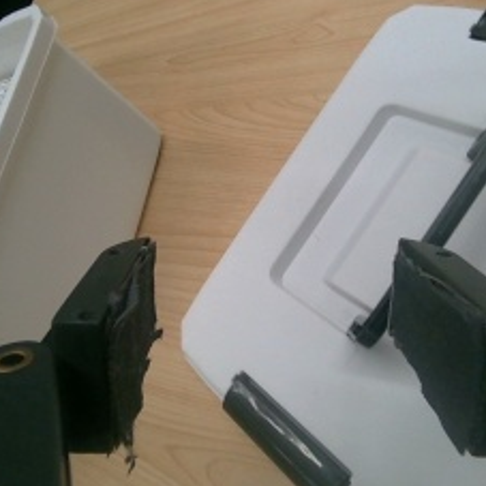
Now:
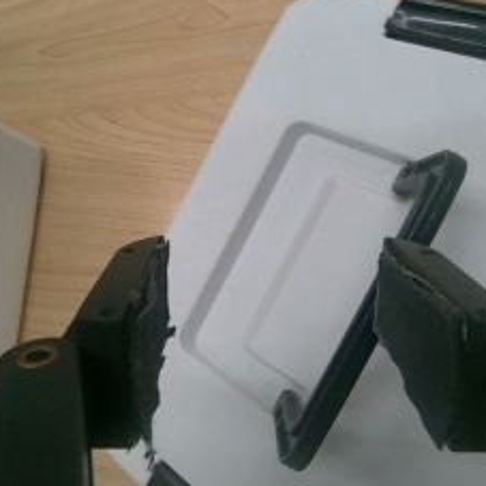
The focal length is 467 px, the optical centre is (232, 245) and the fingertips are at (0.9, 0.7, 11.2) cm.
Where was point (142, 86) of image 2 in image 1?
[253, 87]
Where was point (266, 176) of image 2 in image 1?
[356, 148]
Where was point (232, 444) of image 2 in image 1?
[308, 358]
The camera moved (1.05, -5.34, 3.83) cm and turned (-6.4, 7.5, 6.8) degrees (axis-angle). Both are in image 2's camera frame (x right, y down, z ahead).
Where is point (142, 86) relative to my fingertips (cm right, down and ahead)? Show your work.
Same point in image 1: (253, 87)
Lens distortion: small
Corrected for the turn = (253, 87) rotated by (6.4, -7.5, -6.8) degrees = (168, 28)
Parallax in y = 28 − 86 = -58 px
Pixels from centre = 28 − 245 = -217 px
Depth = (focal length × move down − pixels from centre × move ahead) ÷ parallax = (467 × (-5.34) − (-217) × 3.83) ÷ (-58) = (-2493.78 − (-831.11)) ÷ (-58) = -1662.67 ÷ (-58) = 28.7 cm
Right of the camera = (x − centre x) × depth ÷ focal length = (142 − 232) × 28.7 ÷ 467 = -5.5 cm
Down from the camera = (y − centre y) × depth ÷ focal length = (86 − 245) × 28.7 ÷ 467 = -9.8 cm
Offset = (right, down, depth) − fingertips = (-5.5, -9.8, 28.7) − (0.9, 0.7, 11.2) = (-6.4, -10.5, 17.5) cm
If I closed now, would that point be between the fingertips? no
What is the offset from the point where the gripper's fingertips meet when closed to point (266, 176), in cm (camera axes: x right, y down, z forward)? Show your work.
Same point in image 1: (356, 148)
Lens distortion: small
Corrected for the turn = (356, 148) rotated by (6.4, -7.5, -6.8) degrees = (280, 85)
Parallax in y = 85 − 176 = -91 px
Pixels from centre = 85 − 245 = -160 px
Depth = (focal length × move down − pixels from centre × move ahead) ÷ parallax = (467 × (-5.34) − (-160) × 3.83) ÷ (-91) = (-2493.78 − (-612.8)) ÷ (-91) = -1880.98 ÷ (-91) = 20.7 cm
Right of the camera = (x − centre x) × depth ÷ focal length = (266 − 232) × 20.7 ÷ 467 = 1.5 cm
Down from the camera = (y − centre y) × depth ÷ focal length = (176 − 245) × 20.7 ÷ 467 = -3.1 cm
Offset = (right, down, depth) − fingertips = (1.5, -3.1, 20.7) − (0.9, 0.7, 11.2) = (0.6, -3.8, 9.5) cm
If I closed now, would that point be between the fingertips? no
